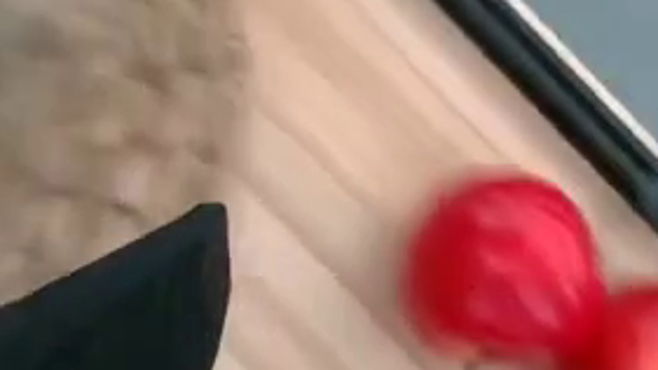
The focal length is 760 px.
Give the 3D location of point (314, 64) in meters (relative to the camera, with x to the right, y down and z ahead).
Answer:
(-0.006, -0.057, 0.362)

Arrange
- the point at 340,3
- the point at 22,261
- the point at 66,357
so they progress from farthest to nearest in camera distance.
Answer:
the point at 340,3 → the point at 22,261 → the point at 66,357

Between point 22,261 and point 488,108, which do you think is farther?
point 488,108

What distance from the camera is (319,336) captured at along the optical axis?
0.33 meters

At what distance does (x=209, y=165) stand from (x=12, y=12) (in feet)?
0.32

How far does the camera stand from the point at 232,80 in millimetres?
347

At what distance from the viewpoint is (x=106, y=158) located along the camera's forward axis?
32.2 centimetres

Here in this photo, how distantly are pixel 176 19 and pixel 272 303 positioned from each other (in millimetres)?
131

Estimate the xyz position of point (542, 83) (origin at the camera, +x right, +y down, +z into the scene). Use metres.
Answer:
(0.110, -0.052, 0.378)

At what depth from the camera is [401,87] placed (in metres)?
0.37

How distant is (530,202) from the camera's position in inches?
11.79

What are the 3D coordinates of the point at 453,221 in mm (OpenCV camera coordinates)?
(50, 14, 303)

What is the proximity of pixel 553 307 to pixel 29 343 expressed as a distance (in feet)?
0.83

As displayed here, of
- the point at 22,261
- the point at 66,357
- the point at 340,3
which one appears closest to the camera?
the point at 66,357

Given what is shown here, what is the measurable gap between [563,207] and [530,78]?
0.10 meters

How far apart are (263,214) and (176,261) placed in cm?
24.9

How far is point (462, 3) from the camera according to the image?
0.38 meters

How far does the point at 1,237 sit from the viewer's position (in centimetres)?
30.6

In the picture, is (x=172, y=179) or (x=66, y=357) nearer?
(x=66, y=357)

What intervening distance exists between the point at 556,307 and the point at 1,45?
241 millimetres

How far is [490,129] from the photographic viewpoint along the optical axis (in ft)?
1.23

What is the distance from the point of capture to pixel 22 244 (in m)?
0.31
